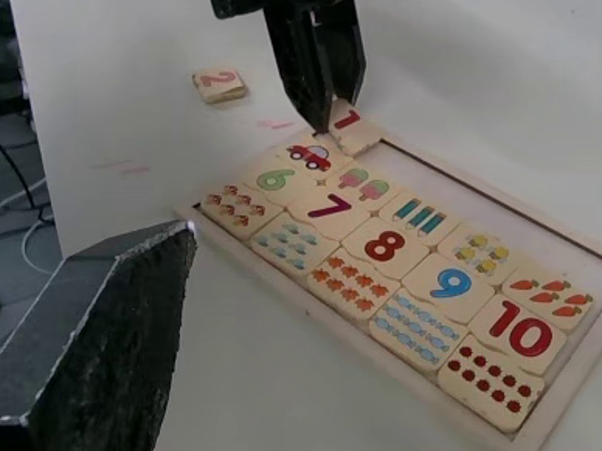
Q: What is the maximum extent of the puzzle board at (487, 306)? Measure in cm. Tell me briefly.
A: 19.4 centimetres or so.
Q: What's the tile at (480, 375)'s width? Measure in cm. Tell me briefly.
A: 3.6 centimetres, roughly.
